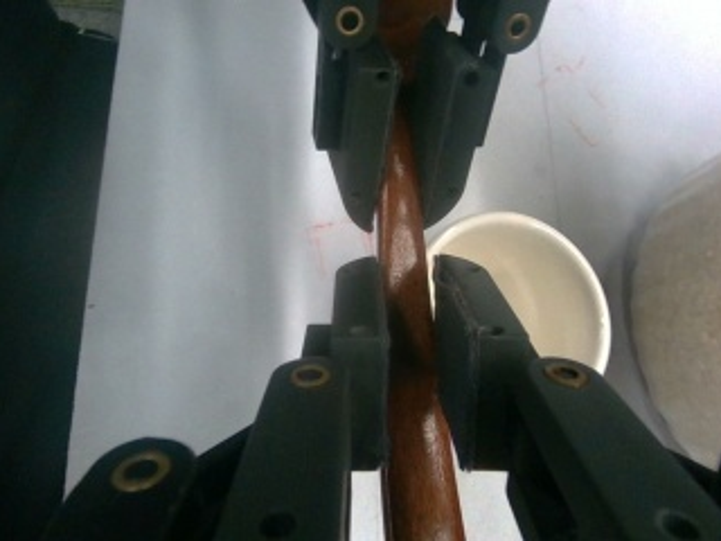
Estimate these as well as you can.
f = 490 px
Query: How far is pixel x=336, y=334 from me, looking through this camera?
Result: roughly 74 mm
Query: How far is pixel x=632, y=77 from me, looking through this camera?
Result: roughly 261 mm
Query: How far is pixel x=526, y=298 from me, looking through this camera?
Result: roughly 174 mm
